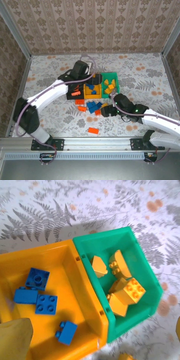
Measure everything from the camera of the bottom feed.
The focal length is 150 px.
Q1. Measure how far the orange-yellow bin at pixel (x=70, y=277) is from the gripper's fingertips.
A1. My estimate: 188 mm.

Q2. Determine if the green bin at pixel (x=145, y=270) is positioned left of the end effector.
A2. no

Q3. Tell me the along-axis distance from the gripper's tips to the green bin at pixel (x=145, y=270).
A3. Close to 176 mm.

